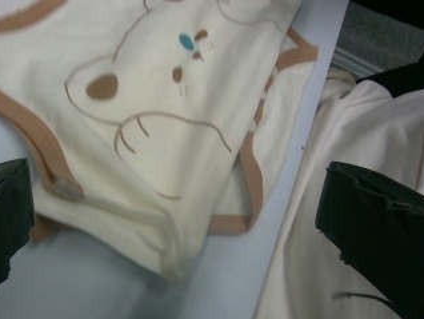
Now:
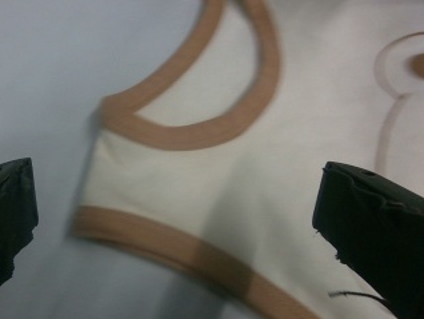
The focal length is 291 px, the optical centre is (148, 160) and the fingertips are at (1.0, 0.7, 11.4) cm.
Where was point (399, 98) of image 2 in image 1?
[148, 11]
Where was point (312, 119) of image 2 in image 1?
[84, 21]
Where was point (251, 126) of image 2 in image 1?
[34, 24]
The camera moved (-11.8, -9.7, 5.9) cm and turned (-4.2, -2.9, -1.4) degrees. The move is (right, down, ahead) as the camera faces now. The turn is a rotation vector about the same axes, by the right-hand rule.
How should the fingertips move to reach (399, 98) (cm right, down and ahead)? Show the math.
Match in image 1: (148, 11)
Lens distortion: small
Corrected for the turn = (148, 11) rotated by (4.2, 2.9, 1.4) degrees = (167, -17)
Shift in x = 167 - 399 = -232 px
Pixels from centre = 167 - 148 = 19 px
Depth = (focal length · move right - pixels from centre · move ahead) / shift = (291 · (-11.8) - 19 · 5.9) / (-232) = (-3433.8 - 112.1) / (-232) = -3545.9 / (-232) = 15.3 cm
Right of the camera ≈ 13.4 cm
Down from the camera ≈ -3.3 cm
Offset = (right, down, depth) - fingertips = (13.4, -3.3, 15.3) - (1.0, 0.7, 11.4) = (12.4, -4.0, 3.9) cm
Is that point where the fingertips would close? no
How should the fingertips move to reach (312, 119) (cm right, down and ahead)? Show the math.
Match in image 1: (84, 21)
Lens distortion: small
Corrected for the turn = (84, 21) rotated by (4.2, 2.9, 1.4) degrees = (101, -6)
Shift in x = 101 - 312 = -211 px
Pixels from centre = 101 - 148 = -47 px
Depth = (focal length · move right - pixels from centre · move ahead) / shift = (291 · (-11.8) - (-47) · 5.9) / (-211) = (-3433.8 - (-277.3)) / (-211) = -3156.5 / (-211) = 15.0 cm
Right of the camera = (x - centre x) · depth / focal length = (312 - 148) · 15.0 / 291 = 8.5 cm
Down from the camera = (y - centre y) · depth / focal length = (119 - 160) · 15.0 / 291 = -2.1 cm
Offset = (right, down, depth) - fingertips = (8.5, -2.1, 15.0) - (1.0, 0.7, 11.4) = (7.5, -2.8, 3.6) cm
Is that point where the fingertips would close? no
